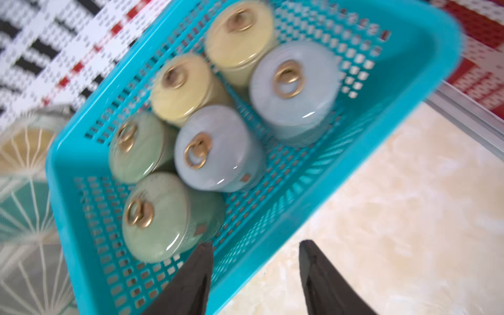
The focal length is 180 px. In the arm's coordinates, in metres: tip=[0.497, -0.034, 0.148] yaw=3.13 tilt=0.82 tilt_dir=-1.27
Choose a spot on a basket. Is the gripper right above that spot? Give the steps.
Basket: pixel (394, 67)
Where the gripper would land: (265, 248)
Error right in the image ≈ 0.108 m
Error up in the image ≈ 0.134 m
Image right, in the arm's axes = (cos(yaw), sin(yaw)) = (cos(3.13), sin(3.13)) = (-1.000, 0.012)
Image up, in the arm's axes = (-sin(yaw), cos(yaw)) = (-0.012, -1.000)
Move = error right × image right + error up × image up = 0.108 × (-1.000, 0.012) + 0.134 × (-0.012, -1.000) = (-0.110, -0.133) m
Target = tip + move = (0.497, -0.034) + (-0.110, -0.133) = (0.387, -0.167) m
Distance to move = √((-0.110)² + (-0.133)²) = 0.173 m
Lined up (within 0.02 m)? 0.173 ≥ 0.02, so no
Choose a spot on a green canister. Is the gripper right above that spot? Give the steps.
Green canister: pixel (172, 215)
Where the gripper would land: (265, 248)
Error right in the image ≈ -0.093 m
Error up in the image ≈ 0.018 m
Image right, in the arm's axes = (cos(yaw), sin(yaw)) = (cos(3.13), sin(3.13)) = (-1.000, 0.012)
Image up, in the arm's axes = (-sin(yaw), cos(yaw)) = (-0.012, -1.000)
Move = error right × image right + error up × image up = -0.093 × (-1.000, 0.012) + 0.018 × (-0.012, -1.000) = (0.093, -0.019) m
Target = tip + move = (0.497, -0.034) + (0.093, -0.019) = (0.590, -0.053) m
Distance to move = √(0.093² + (-0.019)²) = 0.095 m
Lined up (within 0.02 m)? 0.095 ≥ 0.02, so no
